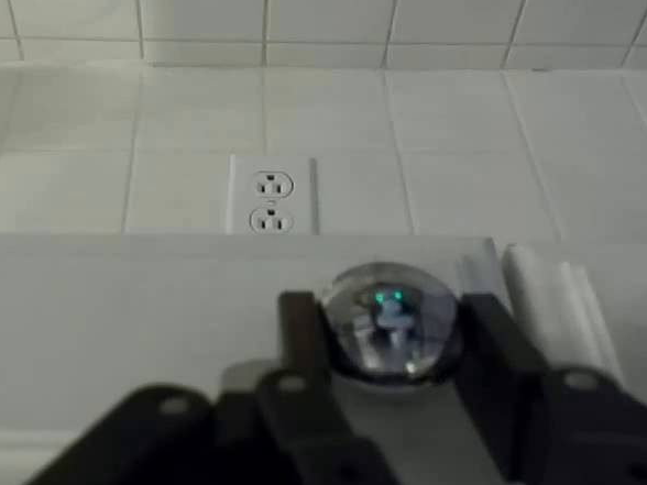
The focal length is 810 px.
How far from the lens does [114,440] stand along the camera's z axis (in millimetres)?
108

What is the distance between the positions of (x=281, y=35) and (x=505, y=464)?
0.639 m

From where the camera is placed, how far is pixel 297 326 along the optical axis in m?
0.151

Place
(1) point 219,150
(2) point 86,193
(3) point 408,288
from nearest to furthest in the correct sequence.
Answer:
(3) point 408,288 < (2) point 86,193 < (1) point 219,150

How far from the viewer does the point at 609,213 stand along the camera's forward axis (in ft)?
2.202

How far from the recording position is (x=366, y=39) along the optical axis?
2.448 ft

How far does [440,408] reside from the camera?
0.173 meters

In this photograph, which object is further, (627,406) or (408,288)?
(408,288)

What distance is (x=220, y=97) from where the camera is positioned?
28.74 inches

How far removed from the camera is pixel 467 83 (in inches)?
30.27

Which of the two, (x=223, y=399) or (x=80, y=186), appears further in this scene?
(x=80, y=186)

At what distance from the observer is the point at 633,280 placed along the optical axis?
0.201 metres

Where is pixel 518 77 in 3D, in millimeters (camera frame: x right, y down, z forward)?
(182, -155, 782)

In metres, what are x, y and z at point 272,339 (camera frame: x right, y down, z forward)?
(-0.013, 0.024, 0.199)

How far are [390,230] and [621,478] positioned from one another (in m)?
0.541

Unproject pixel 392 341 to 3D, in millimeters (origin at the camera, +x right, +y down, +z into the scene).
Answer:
(14, 21, 170)

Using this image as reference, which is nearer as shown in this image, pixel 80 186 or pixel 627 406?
pixel 627 406

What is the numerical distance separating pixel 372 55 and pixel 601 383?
0.660 meters

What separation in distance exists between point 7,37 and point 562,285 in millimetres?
650

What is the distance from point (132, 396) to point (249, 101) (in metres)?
0.629

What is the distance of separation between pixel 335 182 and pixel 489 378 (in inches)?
20.53

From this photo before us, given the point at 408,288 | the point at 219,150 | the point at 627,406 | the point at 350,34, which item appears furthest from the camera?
the point at 350,34

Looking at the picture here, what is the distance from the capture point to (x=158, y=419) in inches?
4.46
